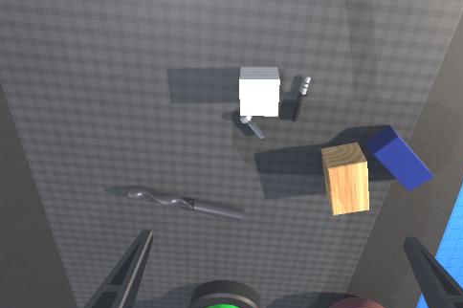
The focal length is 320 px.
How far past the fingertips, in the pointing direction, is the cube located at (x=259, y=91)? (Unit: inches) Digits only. 5.0
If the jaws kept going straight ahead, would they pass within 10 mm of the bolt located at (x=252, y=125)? no
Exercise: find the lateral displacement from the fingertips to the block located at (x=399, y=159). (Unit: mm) 109 to the right
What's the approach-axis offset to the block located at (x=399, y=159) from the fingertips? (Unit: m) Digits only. 0.135
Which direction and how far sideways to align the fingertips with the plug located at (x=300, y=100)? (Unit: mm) 27 to the right
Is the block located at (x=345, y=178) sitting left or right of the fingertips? right
